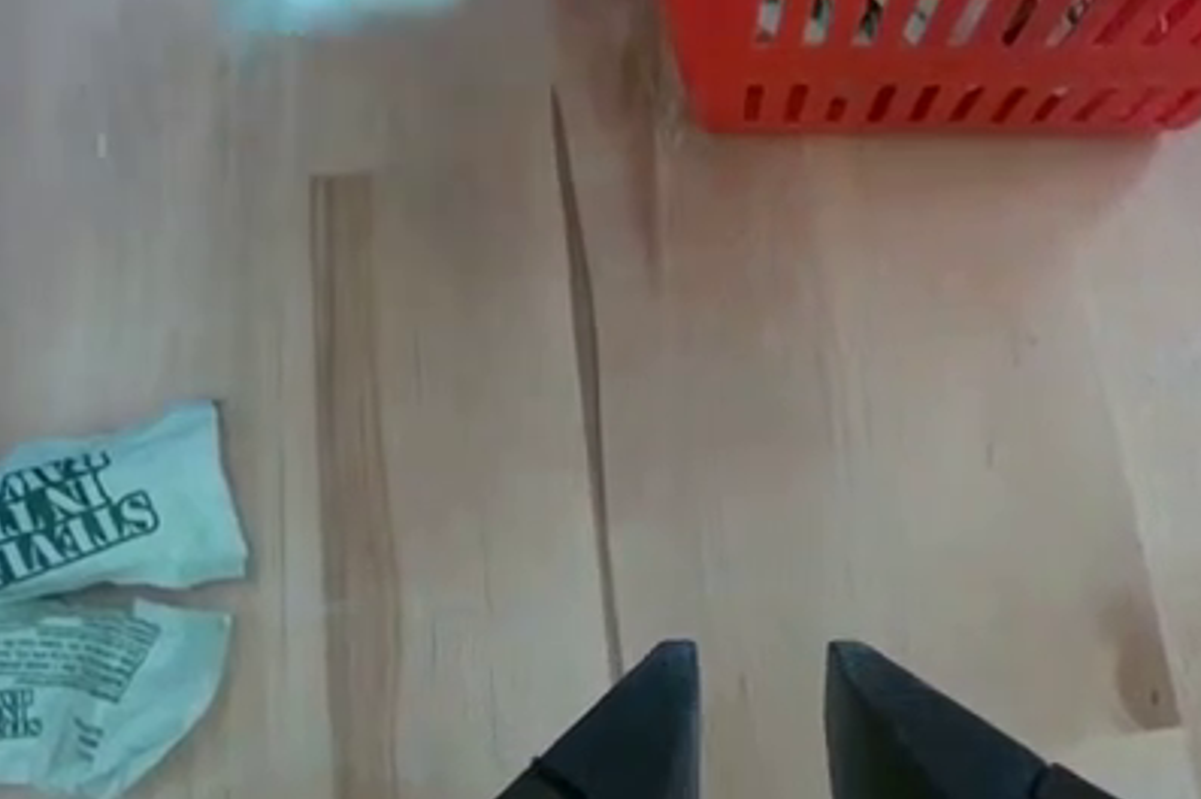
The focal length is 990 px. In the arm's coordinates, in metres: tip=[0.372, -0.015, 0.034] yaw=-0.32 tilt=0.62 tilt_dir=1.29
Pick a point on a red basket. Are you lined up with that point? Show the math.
Red basket: pixel (800, 59)
Spot straight below the gripper: (764, 723)
Gap right in the picture ≈ 0.006 m
Gap up in the picture ≈ 0.095 m
Picture right, in the arm's axes = (cos(yaw), sin(yaw)) = (cos(-0.32), sin(-0.32)) = (0.949, -0.315)
Picture up, in the arm's axes = (-sin(yaw), cos(yaw)) = (0.315, 0.949)
Move = gap right * picture right + gap up * picture up = 0.006 * (0.949, -0.315) + 0.095 * (0.315, 0.949) = (0.036, 0.088) m
Target = tip + move = (0.372, -0.015) + (0.036, 0.088) = (0.408, 0.073) m
Distance to move = sqrt(0.036^2 + 0.088^2) = 0.095 m
Lined up (within 0.02 m)? 0.095 >= 0.02, so no
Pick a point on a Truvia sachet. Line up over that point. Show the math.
Truvia sachet: pixel (95, 512)
Spot straight below the gripper: (764, 723)
Gap right in the picture ≈ -0.101 m
Gap up in the picture ≈ 0.030 m
Picture right, in the arm's axes = (cos(yaw), sin(yaw)) = (cos(-0.32), sin(-0.32)) = (0.949, -0.315)
Picture up, in the arm's axes = (-sin(yaw), cos(yaw)) = (0.315, 0.949)
Move = gap right * picture right + gap up * picture up = -0.101 * (0.949, -0.315) + 0.030 * (0.315, 0.949) = (-0.086, 0.060) m
Target = tip + move = (0.372, -0.015) + (-0.086, 0.060) = (0.286, 0.045) m
Distance to move = sqrt((-0.086)^2 + 0.060^2) = 0.105 m
Lined up before the move (within 0.02 m)? 0.105 >= 0.02, so no
